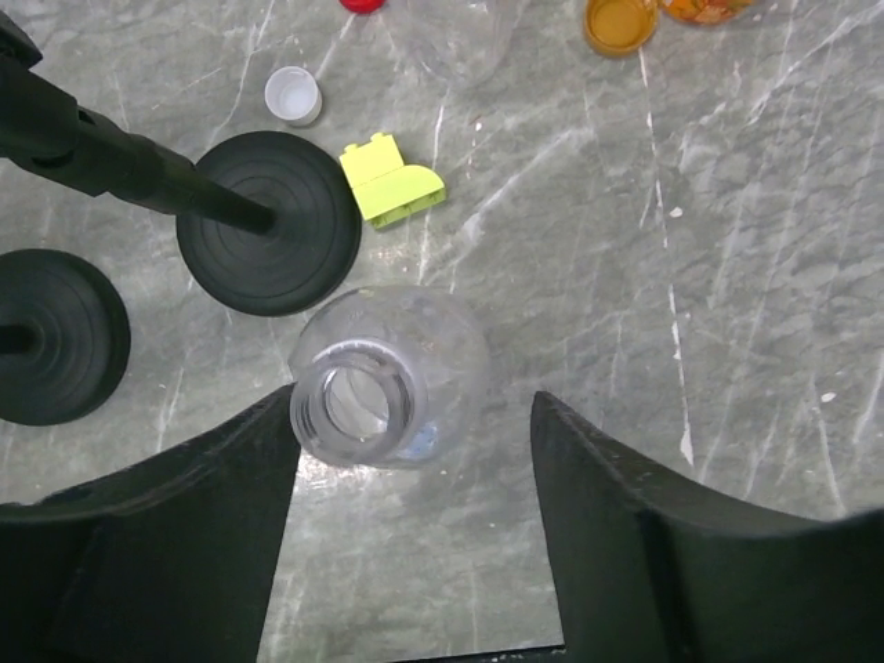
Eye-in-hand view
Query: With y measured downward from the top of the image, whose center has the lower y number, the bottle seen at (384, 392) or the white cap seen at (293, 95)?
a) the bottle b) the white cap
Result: b)
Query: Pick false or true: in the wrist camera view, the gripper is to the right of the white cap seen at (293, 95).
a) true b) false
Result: a)
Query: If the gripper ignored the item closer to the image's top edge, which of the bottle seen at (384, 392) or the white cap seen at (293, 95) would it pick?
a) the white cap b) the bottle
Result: b)
